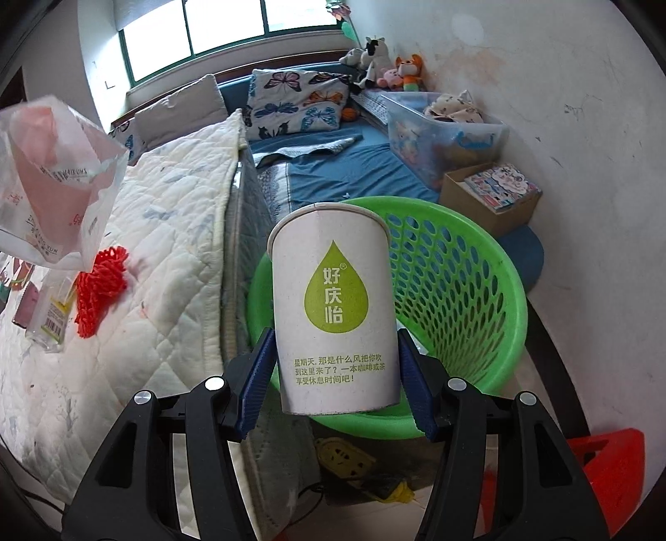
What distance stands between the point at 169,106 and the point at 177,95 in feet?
0.275

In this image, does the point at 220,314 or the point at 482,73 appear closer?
the point at 220,314

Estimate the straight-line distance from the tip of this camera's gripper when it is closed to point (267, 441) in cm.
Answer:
9.9

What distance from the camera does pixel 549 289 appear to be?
0.608m

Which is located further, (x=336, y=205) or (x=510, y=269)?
(x=510, y=269)

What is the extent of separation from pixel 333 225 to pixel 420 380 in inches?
2.68

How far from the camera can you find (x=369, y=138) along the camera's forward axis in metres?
1.094

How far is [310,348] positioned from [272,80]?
1.577 metres

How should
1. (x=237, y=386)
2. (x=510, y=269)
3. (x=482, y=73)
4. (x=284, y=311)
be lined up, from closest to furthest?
1. (x=237, y=386)
2. (x=284, y=311)
3. (x=510, y=269)
4. (x=482, y=73)

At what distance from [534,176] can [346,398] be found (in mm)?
858

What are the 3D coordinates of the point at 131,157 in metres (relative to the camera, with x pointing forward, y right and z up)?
(1.150, -1.312, 0.719)

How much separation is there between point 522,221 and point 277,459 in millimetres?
832

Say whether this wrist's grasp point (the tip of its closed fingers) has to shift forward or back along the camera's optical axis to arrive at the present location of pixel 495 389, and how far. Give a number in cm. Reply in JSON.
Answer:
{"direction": "forward", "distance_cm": 2.3}

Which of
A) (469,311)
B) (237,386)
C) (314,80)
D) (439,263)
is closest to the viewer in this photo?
(237,386)

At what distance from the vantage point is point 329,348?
0.087 m

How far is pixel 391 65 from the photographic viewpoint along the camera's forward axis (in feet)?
3.529

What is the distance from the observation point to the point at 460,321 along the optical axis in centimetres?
31.8

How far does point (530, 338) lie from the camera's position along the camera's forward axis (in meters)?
0.711

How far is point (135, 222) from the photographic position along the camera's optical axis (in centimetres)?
28.4

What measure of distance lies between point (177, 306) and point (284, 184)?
751 mm

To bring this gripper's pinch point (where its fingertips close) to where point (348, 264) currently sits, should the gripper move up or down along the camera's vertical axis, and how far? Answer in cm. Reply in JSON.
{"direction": "up", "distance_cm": 3.8}

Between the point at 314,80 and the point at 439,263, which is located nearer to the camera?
the point at 439,263

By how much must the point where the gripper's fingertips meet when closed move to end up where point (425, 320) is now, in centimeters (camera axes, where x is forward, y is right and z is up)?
(28.0, 15.2, -5.2)

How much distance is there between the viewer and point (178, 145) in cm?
44.3

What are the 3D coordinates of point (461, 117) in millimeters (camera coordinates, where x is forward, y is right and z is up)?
(635, 398, 475)

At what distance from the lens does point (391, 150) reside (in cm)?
97.6

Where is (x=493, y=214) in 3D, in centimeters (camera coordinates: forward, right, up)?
(54.3, 39.6, 13.3)
